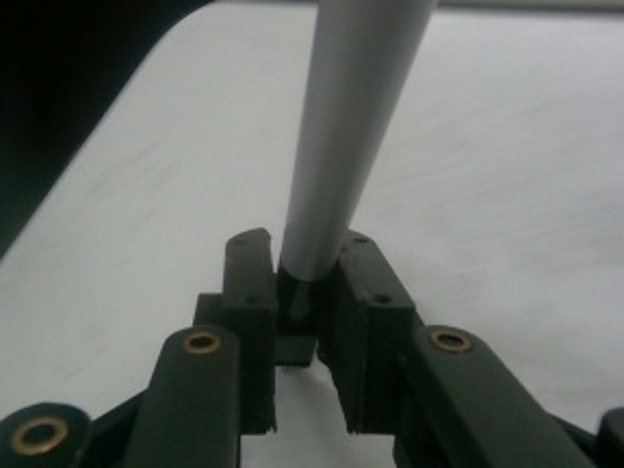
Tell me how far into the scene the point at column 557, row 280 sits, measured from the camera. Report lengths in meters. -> Approximately 0.107 m.
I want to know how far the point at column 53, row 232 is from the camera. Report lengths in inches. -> Its depth is about 7.5 in.
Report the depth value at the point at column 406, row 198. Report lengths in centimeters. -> I'd estimate 13.1 cm.
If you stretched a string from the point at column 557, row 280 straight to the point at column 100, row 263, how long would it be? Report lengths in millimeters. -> I get 146 mm.
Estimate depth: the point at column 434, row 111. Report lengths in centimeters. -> Approximately 14.0 cm.
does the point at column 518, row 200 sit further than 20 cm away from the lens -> no
